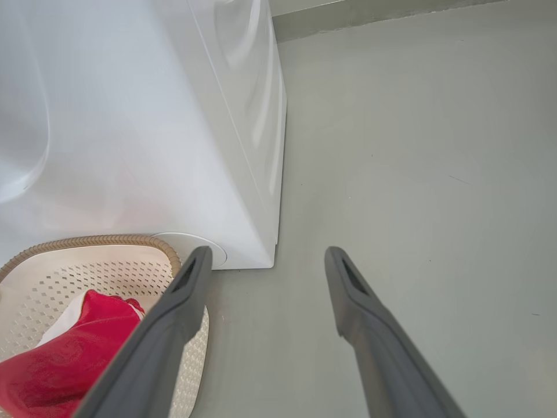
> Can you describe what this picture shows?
A dark two-fingered gripper reaches over a grey floor beside a large white appliance, with a cream perforated basket holding red and white cloth at the lower left.
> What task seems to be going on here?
Doing laundry
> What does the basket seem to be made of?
Plastic
> How far is the white boxy washing machine @ (120, 115) away from point (350, 152), in cm?
approx. 44.0 cm
